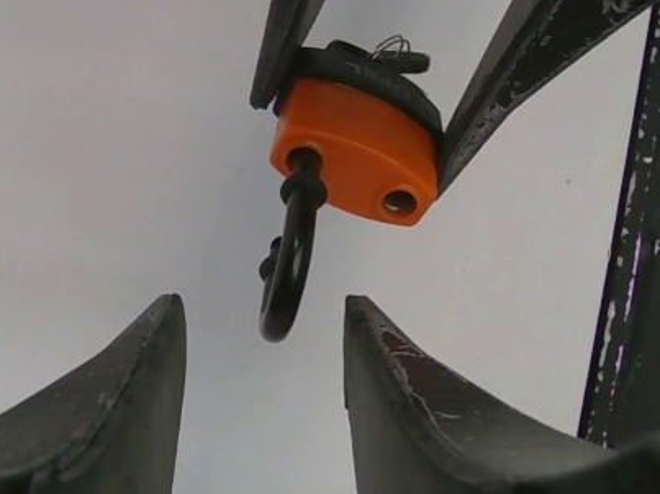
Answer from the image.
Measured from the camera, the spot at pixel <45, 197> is 22.7 inches away.
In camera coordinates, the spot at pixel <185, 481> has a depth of 19.2 inches.
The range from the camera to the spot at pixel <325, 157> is 6.7 inches.
